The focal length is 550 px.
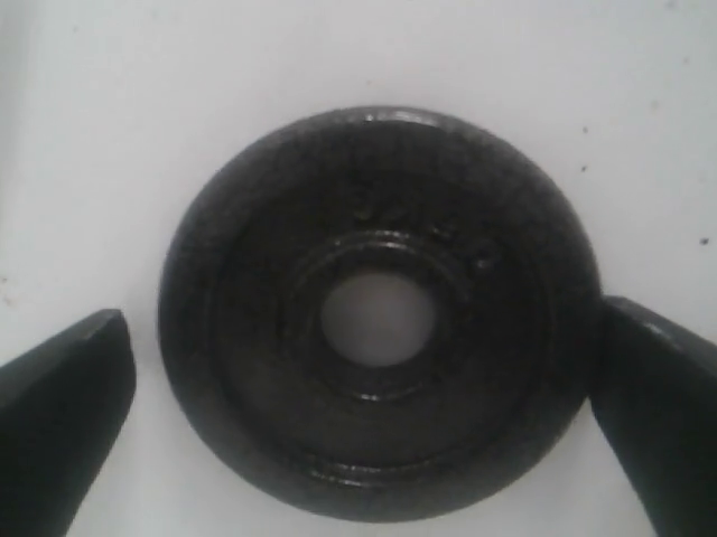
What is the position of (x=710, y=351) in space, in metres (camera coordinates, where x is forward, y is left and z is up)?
(0.092, -0.059, -0.018)

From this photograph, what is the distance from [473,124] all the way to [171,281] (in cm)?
7.6

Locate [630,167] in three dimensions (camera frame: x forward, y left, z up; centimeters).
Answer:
(12.5, -6.2, 1.7)

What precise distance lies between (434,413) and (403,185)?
0.172 feet

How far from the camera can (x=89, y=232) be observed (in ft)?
0.43

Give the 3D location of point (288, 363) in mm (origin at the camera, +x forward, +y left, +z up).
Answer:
(125, 15, -27)

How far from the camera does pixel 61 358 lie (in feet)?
0.30

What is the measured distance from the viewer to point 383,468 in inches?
5.04

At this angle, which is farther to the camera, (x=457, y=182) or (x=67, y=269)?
(x=67, y=269)

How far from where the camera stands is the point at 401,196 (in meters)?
0.12

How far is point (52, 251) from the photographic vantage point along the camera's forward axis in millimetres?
133

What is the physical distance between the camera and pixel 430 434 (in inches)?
4.97

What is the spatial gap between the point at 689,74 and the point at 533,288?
0.06 m

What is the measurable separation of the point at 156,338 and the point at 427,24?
9.8cm

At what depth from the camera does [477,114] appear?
12.4 cm

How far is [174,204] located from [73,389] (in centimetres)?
4.9

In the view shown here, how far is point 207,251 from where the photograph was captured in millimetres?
120

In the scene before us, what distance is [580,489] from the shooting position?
0.465 feet

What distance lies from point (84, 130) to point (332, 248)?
0.209ft
